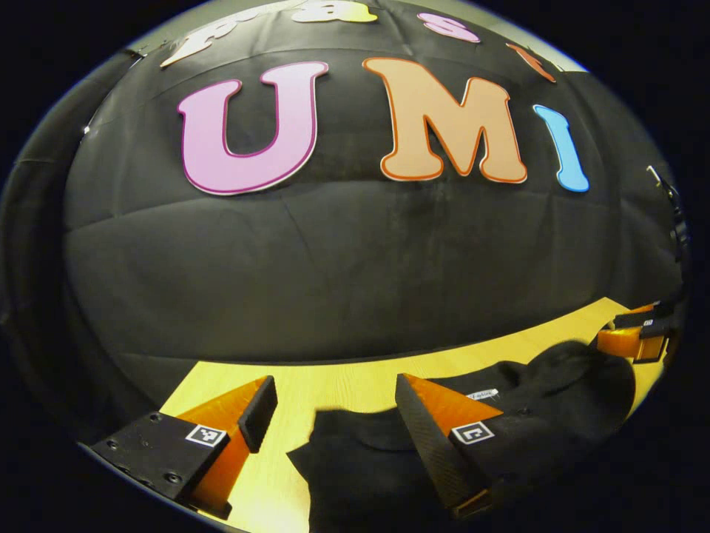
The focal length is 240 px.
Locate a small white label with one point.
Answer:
[481,394]

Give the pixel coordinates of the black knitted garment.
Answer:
(529, 411)

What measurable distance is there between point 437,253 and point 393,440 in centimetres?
32.1

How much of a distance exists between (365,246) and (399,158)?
17.4 cm

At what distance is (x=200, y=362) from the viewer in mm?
342

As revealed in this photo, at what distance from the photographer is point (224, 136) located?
0.299m

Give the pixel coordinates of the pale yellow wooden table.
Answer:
[345, 382]

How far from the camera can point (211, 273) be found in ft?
1.114

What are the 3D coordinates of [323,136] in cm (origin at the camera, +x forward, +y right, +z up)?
(31.3, -4.5, 23.1)

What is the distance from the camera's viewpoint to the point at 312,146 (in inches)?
12.41

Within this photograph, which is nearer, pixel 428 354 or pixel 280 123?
pixel 280 123

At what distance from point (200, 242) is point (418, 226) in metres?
0.363

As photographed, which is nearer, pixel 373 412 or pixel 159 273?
pixel 373 412

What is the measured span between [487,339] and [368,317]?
317 mm

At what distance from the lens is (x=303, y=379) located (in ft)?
1.080

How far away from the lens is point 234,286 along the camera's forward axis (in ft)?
1.149

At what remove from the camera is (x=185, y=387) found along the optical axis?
248 millimetres

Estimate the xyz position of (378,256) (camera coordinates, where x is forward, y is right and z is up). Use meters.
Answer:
(0.365, 0.037, 0.018)

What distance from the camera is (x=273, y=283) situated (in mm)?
360

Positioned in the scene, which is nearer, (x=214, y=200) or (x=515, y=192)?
(x=214, y=200)
